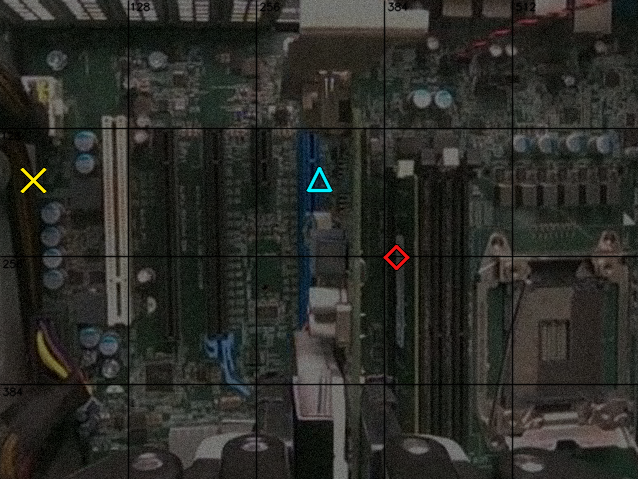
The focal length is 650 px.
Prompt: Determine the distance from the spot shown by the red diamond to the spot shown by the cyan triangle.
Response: Somewhere around 4.8 centimeters.

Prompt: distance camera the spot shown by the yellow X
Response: The depth is 25.0 centimeters.

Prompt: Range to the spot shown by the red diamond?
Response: Looks like 28.5 centimeters.

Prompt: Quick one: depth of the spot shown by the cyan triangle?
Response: Roughly 28.0 centimeters.

